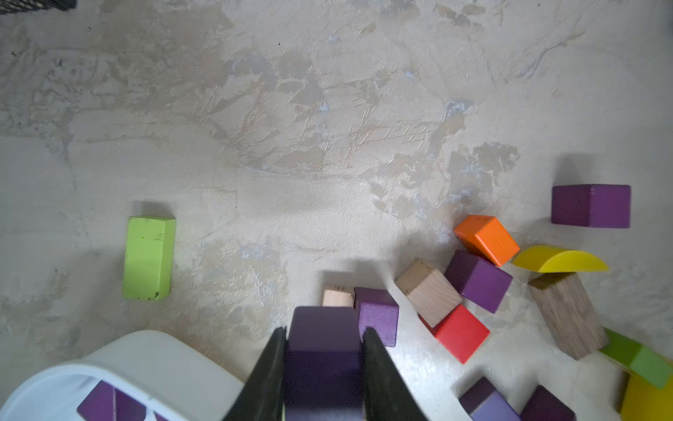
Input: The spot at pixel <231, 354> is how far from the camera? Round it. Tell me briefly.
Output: Close to 20 cm.
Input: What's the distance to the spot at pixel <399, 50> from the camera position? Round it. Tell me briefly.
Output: I'd estimate 19 cm.
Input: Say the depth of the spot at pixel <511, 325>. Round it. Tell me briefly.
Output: Looks like 19 cm.
